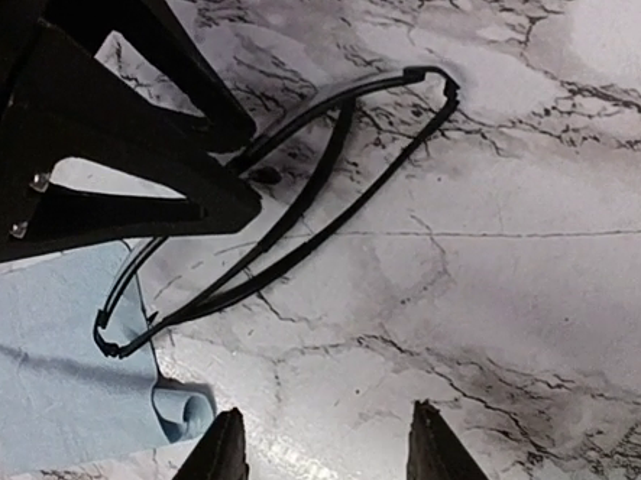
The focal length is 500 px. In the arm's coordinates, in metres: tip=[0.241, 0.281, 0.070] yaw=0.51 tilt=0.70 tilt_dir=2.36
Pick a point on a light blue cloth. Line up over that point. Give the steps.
Light blue cloth: pixel (61, 405)
Where the gripper would land: (368, 381)
Gap right in the picture ≈ -0.123 m
Gap up in the picture ≈ -0.022 m
Picture right, in the arm's axes = (cos(yaw), sin(yaw)) = (cos(0.51), sin(0.51)) = (0.873, 0.488)
Picture up, in the arm's axes = (-sin(yaw), cos(yaw)) = (-0.488, 0.873)
Move = gap right · picture right + gap up · picture up = -0.123 · (0.873, 0.488) + (-0.022) · (-0.488, 0.873) = (-0.097, -0.079) m
Goal = tip + move = (0.241, 0.281) + (-0.097, -0.079) = (0.144, 0.202) m
Distance to move = √((-0.097)² + (-0.079)²) = 0.125 m
Lined up before moving (within 0.02 m)? 0.125 ≥ 0.02, so no
